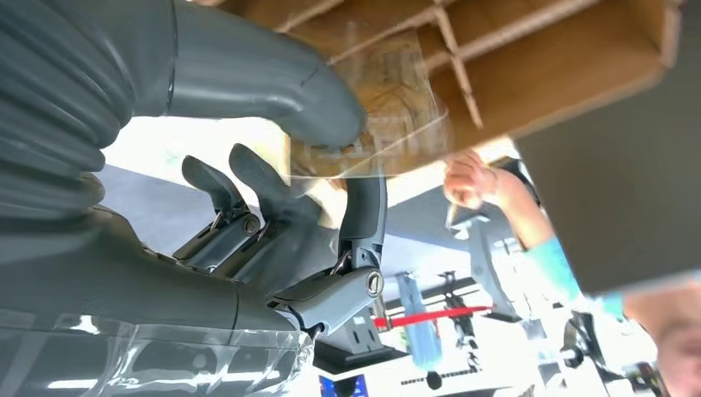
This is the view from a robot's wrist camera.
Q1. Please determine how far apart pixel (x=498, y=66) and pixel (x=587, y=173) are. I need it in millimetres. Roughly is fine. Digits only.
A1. 105

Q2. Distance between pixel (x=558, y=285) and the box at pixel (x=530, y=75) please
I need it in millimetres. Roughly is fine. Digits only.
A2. 715

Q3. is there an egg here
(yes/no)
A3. No.

